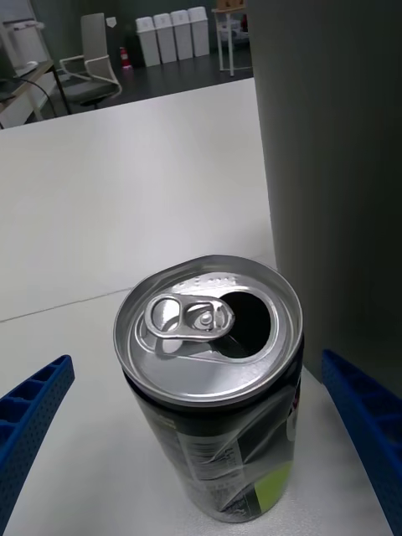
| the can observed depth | 8.1 cm |
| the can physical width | 4.7 cm |
